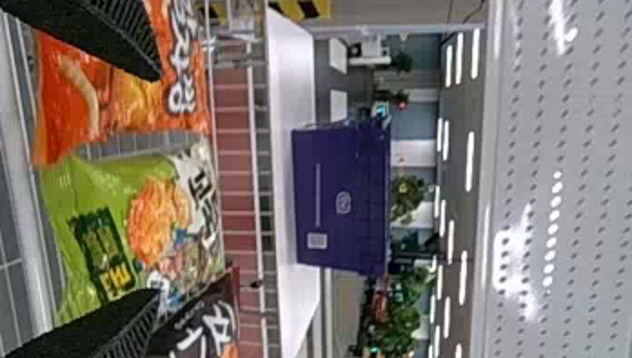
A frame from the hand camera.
In this picture, how far from the camera is the spot at pixel (217, 340) (metres)? Tell me briefly.
Roughly 0.424 m from the viewpoint.
I'd like the distance from the camera to the spot at pixel (516, 309). Answer in metres. Answer in a sentence.
It's about 0.471 m away.
Please tell me the depth of the spot at pixel (362, 220) as seen from the camera. Answer in metres. Answer in a sentence.
It's 1.332 m away.
How far is the spot at pixel (362, 220) to the spot at pixel (198, 66) (metres)? Tell me briefly.
About 1.009 m apart.
Give the depth of the spot at pixel (551, 149) relative to the camera. Answer in metres. Answer in a sentence.
The spot at pixel (551, 149) sits about 0.429 m away.
In terms of distance to the camera, which is greater: the spot at pixel (84, 273) or the spot at pixel (198, 66)? Answer in a sentence.
The spot at pixel (198, 66) is the more distant one.
What distance separates the spot at pixel (525, 333) from the camera (metres)? Tell me briefly.
0.475 m or so.
